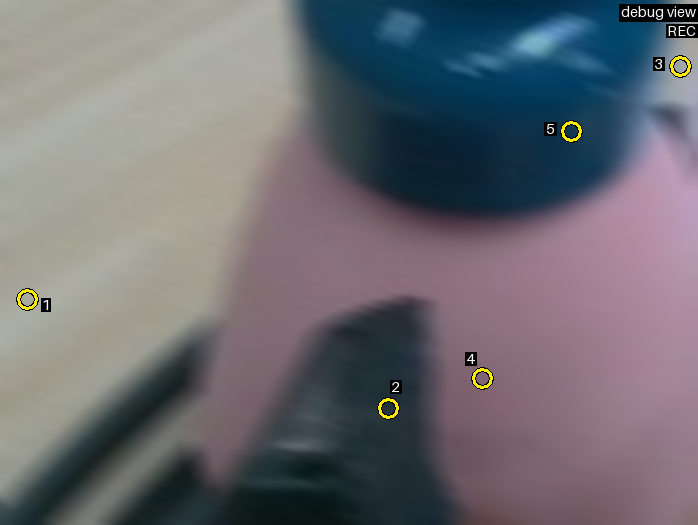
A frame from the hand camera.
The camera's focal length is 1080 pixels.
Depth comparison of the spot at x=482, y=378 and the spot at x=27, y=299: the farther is the spot at x=27, y=299.
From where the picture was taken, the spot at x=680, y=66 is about 0.282 m away.
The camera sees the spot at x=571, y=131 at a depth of 0.105 m.
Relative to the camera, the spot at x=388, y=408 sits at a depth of 0.086 m.
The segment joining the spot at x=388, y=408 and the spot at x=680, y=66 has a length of 0.223 m.
